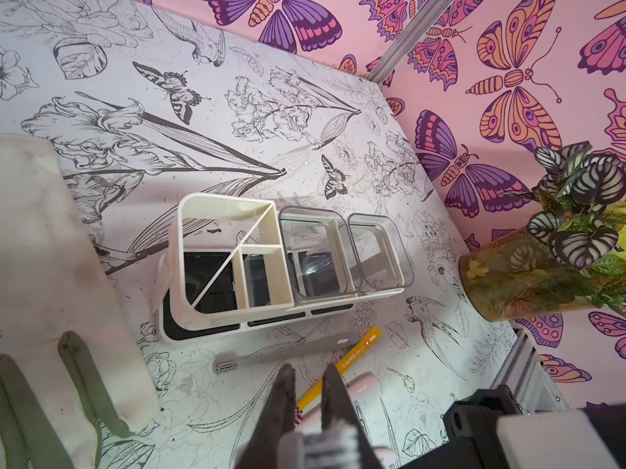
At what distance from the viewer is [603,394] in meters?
0.56

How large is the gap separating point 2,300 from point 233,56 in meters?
0.43

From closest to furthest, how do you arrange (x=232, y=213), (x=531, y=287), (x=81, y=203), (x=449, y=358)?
1. (x=232, y=213)
2. (x=81, y=203)
3. (x=449, y=358)
4. (x=531, y=287)

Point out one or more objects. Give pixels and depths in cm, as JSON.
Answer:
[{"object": "plant pot", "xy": [516, 276], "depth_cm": 48.9}, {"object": "cloth pouch", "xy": [7, 243], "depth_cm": 19.0}, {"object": "toothbrush holder", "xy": [231, 318], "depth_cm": 17.0}, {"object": "yellow brush", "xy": [353, 357], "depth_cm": 32.2}, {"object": "table", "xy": [231, 81], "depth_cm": 41.8}, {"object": "spare grey brush", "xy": [312, 348], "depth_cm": 30.3}]

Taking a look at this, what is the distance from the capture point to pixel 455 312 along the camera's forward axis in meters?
0.50

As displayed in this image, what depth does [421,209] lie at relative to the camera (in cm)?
59.9

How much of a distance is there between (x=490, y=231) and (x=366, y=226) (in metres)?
0.51

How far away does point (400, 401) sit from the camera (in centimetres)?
34.8

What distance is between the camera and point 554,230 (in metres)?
0.41

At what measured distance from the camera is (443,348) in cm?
44.1

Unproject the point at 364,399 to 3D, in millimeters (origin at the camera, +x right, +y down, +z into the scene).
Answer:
(61, 185, 319)

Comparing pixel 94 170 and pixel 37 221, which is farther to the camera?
pixel 94 170

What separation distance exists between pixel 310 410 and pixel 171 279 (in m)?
0.20

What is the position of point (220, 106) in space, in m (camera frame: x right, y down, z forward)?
(-0.135, -0.175, 0.380)

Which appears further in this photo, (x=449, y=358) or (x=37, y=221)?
(x=449, y=358)

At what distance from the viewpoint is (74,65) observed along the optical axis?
11.14 inches

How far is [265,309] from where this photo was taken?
17.3cm

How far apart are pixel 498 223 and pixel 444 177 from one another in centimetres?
16.4
